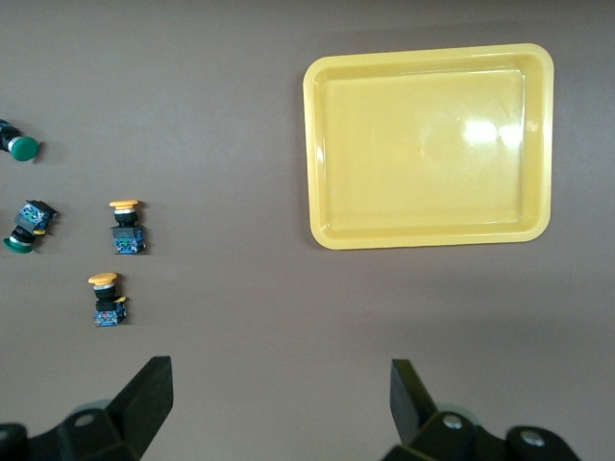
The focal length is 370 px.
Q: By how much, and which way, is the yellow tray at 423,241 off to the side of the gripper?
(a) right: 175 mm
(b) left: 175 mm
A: a
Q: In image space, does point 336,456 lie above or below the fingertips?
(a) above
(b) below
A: b
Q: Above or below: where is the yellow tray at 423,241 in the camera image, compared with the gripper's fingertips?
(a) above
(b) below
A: a
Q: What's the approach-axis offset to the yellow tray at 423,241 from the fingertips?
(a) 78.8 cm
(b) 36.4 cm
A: b
